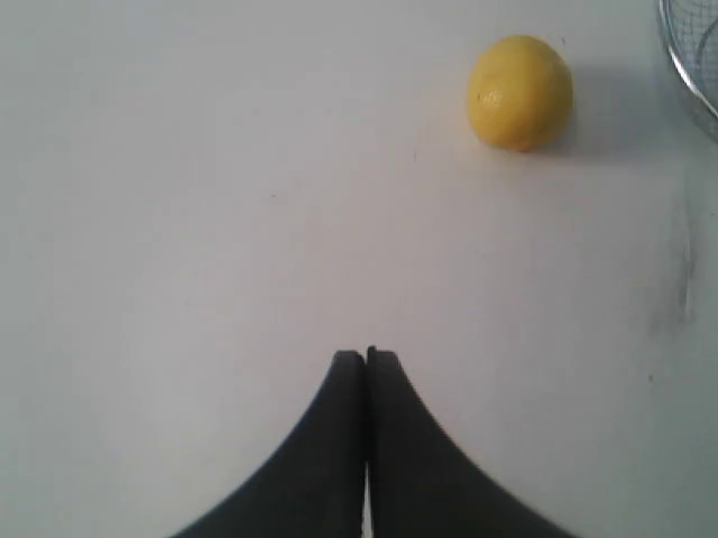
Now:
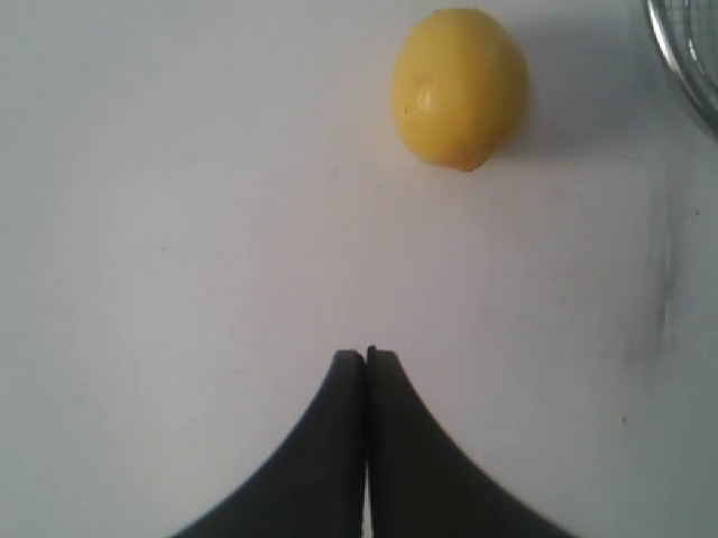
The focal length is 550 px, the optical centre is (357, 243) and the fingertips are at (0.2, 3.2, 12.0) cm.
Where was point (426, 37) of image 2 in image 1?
[497, 50]
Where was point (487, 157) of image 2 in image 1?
[539, 144]
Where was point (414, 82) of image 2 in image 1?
[486, 77]
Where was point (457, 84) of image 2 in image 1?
[520, 77]
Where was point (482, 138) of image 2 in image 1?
[537, 121]
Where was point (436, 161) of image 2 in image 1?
[498, 143]
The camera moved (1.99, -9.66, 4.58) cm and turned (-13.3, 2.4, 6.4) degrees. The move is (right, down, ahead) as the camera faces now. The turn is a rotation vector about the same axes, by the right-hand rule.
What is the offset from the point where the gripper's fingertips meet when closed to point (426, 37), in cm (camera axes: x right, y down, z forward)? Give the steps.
Same point in image 1: (497, 50)
Lens distortion: small
Corrected for the turn = (497, 50) rotated by (13.3, -2.4, -6.4) degrees = (456, -122)
Parallax in y = -122 - 37 = -159 px
Pixels from centre = -122 - 243 = -365 px
Depth = (focal length * move down - pixels from centre * move ahead) / parallax = (550 * (-9.66) - (-365) * 4.58) / (-159) = (-5313 - (-1671.7)) / (-159) = -3641.3 / (-159) = 22.9 cm
Right of the camera = (x - centre x) * depth / focal length = (426 - 357) * 22.9 / 550 = 2.9 cm
Down from the camera = (y - centre y) * depth / focal length = (37 - 243) * 22.9 / 550 = -8.6 cm
Offset = (right, down, depth) - fingertips = (2.9, -8.6, 22.9) - (0.2, 3.2, 12.0) = (2.7, -11.8, 10.9) cm
Would closing now pinch that exact spot? no
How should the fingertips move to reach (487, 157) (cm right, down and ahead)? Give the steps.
Same point in image 1: (539, 144)
Lens distortion: small
Corrected for the turn = (539, 144) rotated by (13.3, -2.4, -6.4) degrees = (506, -14)
Parallax in y = -14 - 157 = -171 px
Pixels from centre = -14 - 243 = -257 px
Depth = (focal length * move down - pixels from centre * move ahead) / parallax = (550 * (-9.66) - (-257) * 4.58) / (-171) = (-5313 - (-1177.06)) / (-171) = -4135.94 / (-171) = 24.2 cm
Right of the camera = (x - centre x) * depth / focal length = (487 - 357) * 24.2 / 550 = 5.7 cm
Down from the camera = (y - centre y) * depth / focal length = (157 - 243) * 24.2 / 550 = -3.8 cm
Offset = (right, down, depth) - fingertips = (5.7, -3.8, 24.2) - (0.2, 3.2, 12.0) = (5.5, -7.0, 12.2) cm
Would closing now pinch that exact spot? no
